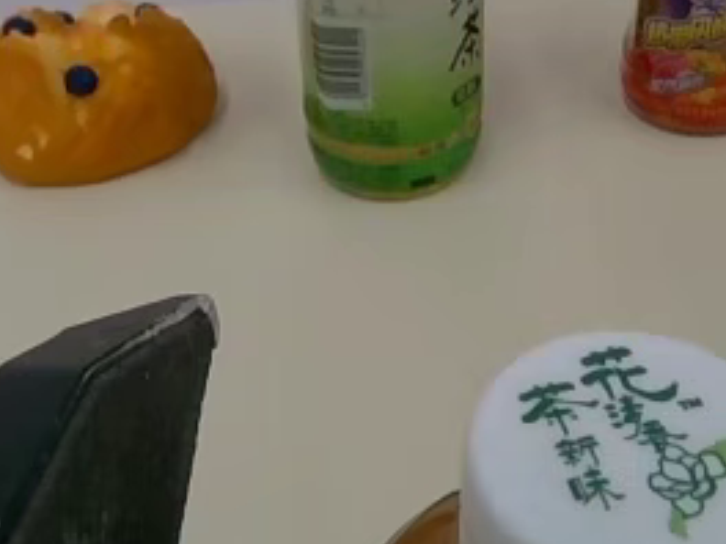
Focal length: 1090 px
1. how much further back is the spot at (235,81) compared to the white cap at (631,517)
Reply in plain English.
37.3 cm behind.
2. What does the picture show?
A pale tabletop holds a bread-like item with dark round toppings, a green-labelled bottle, a container with reddish contents or label, and a white-topped item with green Chinese writing, with a dark gripper finger at the left.
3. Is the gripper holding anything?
No, the visible gripper finger doesn't appear to be holding or touching anything.
